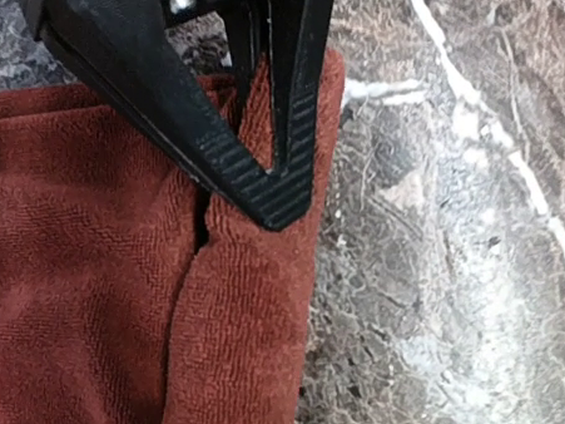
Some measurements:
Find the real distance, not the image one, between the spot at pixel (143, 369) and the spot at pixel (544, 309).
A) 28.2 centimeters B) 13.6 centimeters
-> B
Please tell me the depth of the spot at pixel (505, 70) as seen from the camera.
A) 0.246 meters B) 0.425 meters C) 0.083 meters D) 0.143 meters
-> D
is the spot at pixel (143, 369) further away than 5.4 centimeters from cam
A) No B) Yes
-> B
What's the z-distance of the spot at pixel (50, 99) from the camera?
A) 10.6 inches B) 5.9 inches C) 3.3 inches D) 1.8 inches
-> B
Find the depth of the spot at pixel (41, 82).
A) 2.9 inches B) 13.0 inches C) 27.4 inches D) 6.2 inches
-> D
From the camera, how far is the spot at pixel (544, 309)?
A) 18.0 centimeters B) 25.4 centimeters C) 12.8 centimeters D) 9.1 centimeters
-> C
